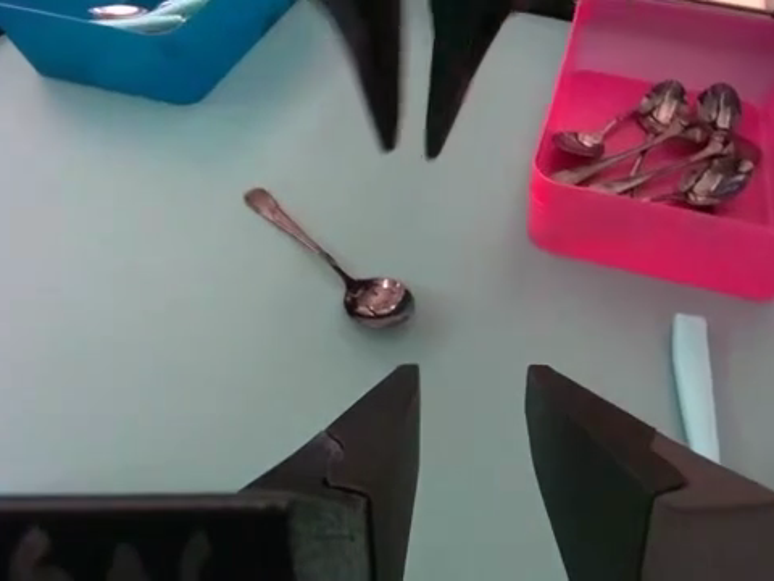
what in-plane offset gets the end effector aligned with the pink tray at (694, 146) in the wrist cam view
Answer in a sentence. The gripper is lined up with the pink tray at (694, 146) once it moves 0.205 m right and 0.026 m up.
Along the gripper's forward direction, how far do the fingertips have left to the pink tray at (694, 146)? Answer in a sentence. The approach-axis offset between the TCP and the pink tray at (694, 146) is 0.341 m.
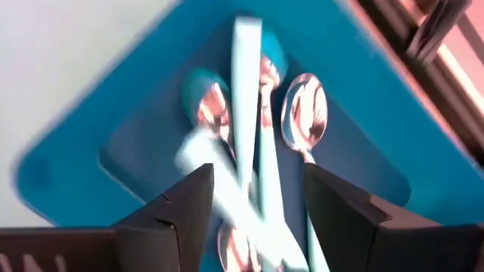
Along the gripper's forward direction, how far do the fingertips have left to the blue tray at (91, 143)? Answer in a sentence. The approach-axis offset between the TCP and the blue tray at (91, 143) is 0.067 m.
